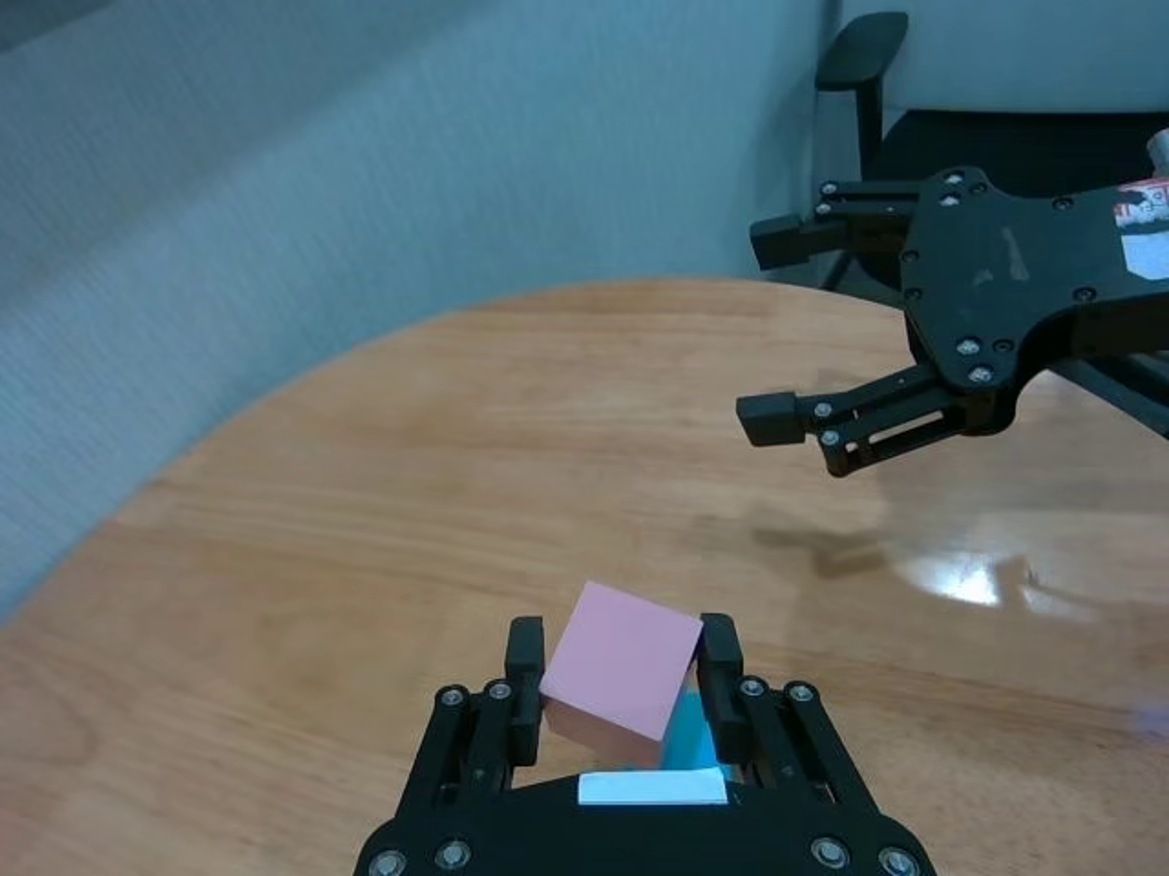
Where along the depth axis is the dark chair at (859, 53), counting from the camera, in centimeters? 97.0cm
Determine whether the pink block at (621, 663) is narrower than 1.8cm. No
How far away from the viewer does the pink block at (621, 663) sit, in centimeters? 16.3cm
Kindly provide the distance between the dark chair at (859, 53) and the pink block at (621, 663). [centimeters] 106.5cm
